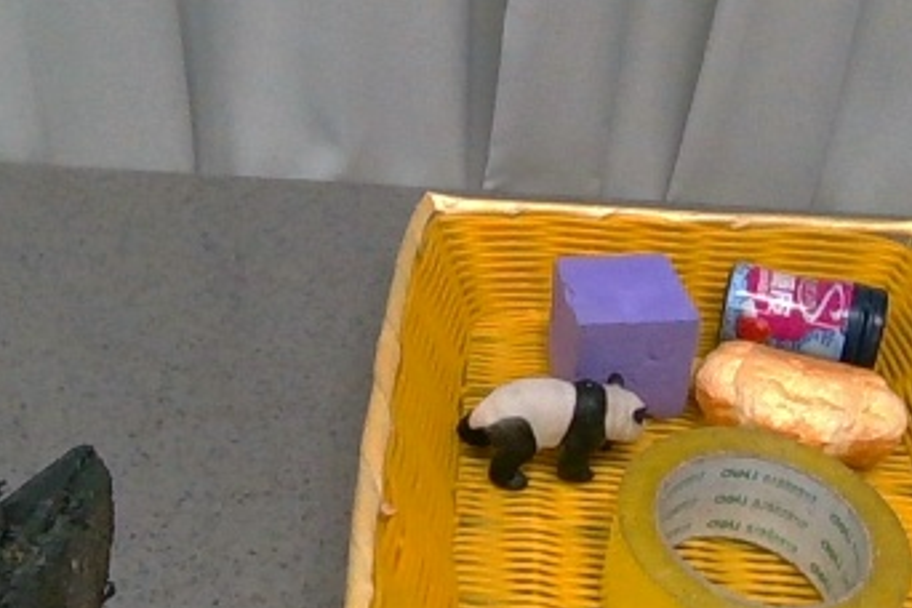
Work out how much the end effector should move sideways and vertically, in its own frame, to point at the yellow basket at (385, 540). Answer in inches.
1.3 in to the left and 7.9 in down

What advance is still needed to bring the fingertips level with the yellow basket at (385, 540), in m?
0.208 m

